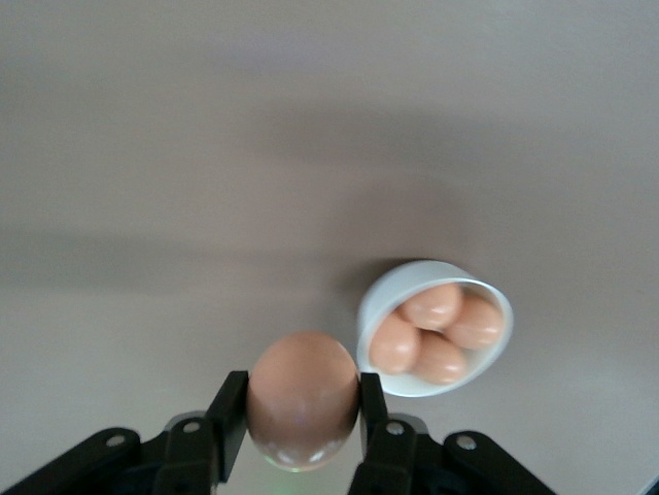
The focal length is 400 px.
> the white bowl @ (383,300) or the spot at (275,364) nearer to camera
The spot at (275,364).
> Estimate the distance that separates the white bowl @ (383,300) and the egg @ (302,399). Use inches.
6.6 in.
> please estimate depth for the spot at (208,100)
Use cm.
23.5 cm.
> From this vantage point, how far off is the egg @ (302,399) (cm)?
12.9 cm.
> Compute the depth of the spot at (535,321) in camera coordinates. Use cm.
37.8 cm.
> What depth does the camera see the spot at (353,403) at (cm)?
14.0 cm.
